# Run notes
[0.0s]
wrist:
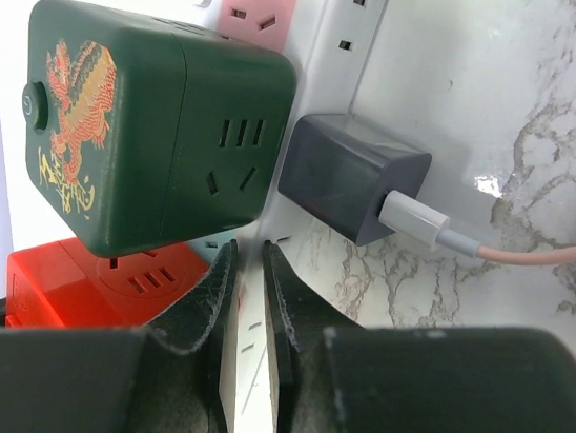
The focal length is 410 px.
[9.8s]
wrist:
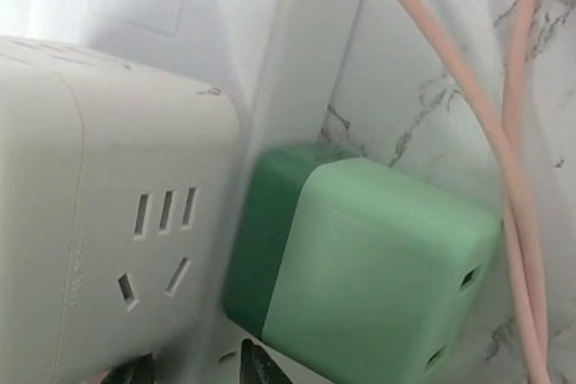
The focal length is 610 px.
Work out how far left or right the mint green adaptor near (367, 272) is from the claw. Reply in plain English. Maybe 3.2 centimetres to the right.
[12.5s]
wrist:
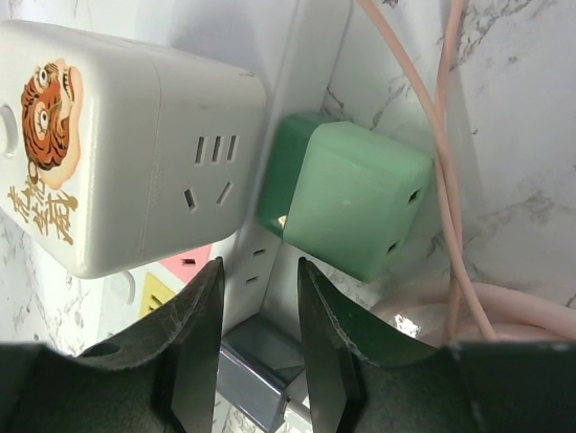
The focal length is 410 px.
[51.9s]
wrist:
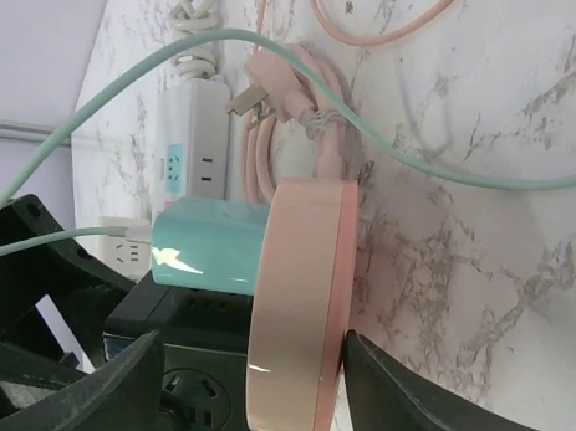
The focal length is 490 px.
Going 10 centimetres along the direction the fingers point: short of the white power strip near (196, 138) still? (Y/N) Y
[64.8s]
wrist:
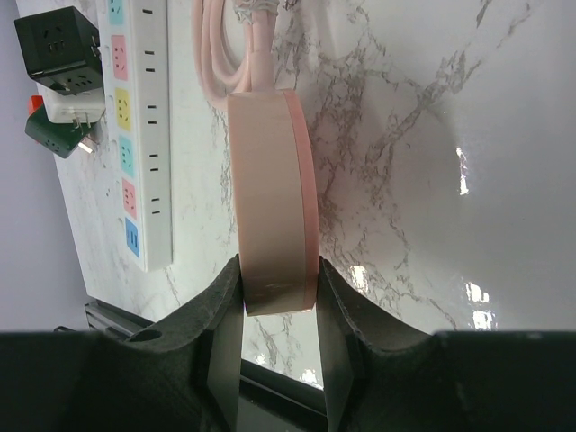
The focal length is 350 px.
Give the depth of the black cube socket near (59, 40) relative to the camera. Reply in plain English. About 33.5 centimetres from the camera.
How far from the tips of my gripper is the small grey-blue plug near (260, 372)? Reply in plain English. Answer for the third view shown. Something like 3.8 centimetres.
